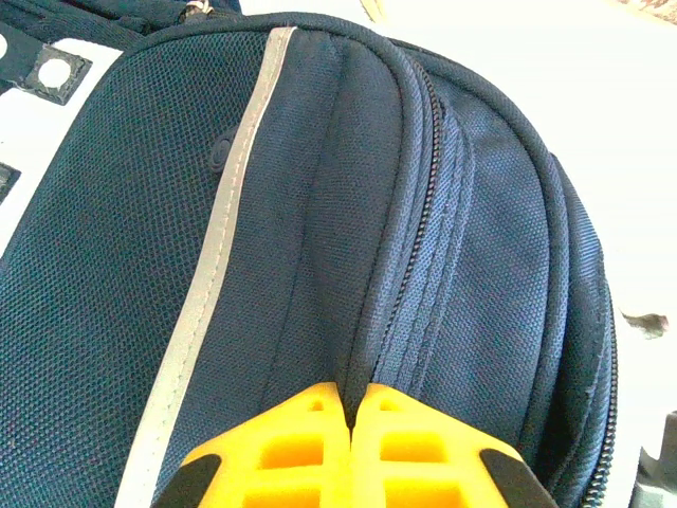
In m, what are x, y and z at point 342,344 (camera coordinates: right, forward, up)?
(0.000, 0.089, -0.019)

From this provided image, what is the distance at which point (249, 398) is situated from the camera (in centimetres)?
10.6

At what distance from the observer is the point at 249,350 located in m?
0.108

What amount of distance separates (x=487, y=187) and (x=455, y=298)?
1.19 inches

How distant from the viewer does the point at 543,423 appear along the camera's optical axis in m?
0.100

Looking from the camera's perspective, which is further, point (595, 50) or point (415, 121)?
point (595, 50)

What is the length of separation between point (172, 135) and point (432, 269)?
0.285ft

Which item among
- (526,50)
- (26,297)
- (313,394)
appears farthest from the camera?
(526,50)

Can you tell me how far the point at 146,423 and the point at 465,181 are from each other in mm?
103

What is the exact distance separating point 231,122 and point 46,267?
0.231 ft

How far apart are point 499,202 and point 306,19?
0.075m

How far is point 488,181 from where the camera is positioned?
10.7cm

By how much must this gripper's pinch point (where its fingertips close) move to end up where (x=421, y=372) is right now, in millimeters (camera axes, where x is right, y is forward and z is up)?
(17, 2, 7)

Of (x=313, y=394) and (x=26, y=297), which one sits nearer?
(x=313, y=394)

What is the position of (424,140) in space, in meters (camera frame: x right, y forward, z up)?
(0.019, 0.094, 0.026)

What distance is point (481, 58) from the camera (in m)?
0.472

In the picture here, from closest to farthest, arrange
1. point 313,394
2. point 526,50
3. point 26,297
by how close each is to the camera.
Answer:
1. point 313,394
2. point 26,297
3. point 526,50

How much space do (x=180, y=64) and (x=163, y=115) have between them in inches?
0.67

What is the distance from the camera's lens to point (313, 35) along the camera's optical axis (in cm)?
11.7

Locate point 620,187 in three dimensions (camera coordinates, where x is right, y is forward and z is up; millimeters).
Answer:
(379, 556, 91)

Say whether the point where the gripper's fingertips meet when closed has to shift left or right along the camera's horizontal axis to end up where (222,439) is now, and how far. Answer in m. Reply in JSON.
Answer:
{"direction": "left", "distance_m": 0.022}

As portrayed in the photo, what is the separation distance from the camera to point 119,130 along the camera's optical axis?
0.416 feet

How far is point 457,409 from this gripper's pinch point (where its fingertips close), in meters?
0.026

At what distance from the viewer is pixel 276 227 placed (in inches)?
4.39

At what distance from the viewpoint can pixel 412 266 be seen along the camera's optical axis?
0.297ft

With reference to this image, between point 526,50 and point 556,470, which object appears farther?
point 526,50

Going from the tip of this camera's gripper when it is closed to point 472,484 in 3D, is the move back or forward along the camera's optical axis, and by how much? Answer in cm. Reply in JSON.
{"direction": "back", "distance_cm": 3.7}
